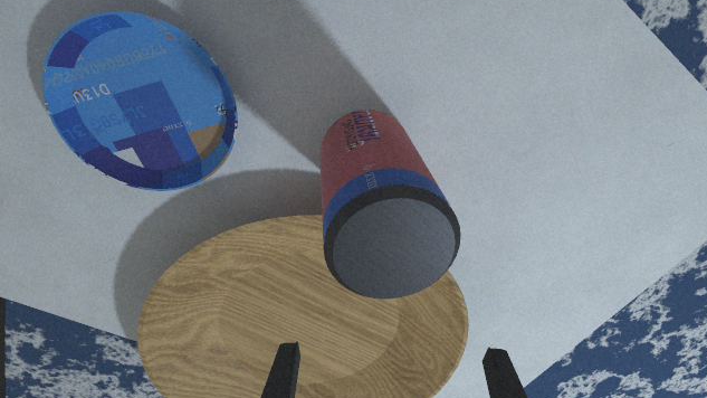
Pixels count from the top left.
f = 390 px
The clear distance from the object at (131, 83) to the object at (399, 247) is 5.6 cm.
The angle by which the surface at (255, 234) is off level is 32°.
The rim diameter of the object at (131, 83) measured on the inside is 10.9 cm.
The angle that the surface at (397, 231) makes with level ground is 0°.
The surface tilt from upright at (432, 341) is 60°.
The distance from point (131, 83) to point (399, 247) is 19.9 cm.
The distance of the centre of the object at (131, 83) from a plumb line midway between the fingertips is 13.3 cm.
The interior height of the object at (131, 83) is 1.3 cm.
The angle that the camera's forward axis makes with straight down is 30°.
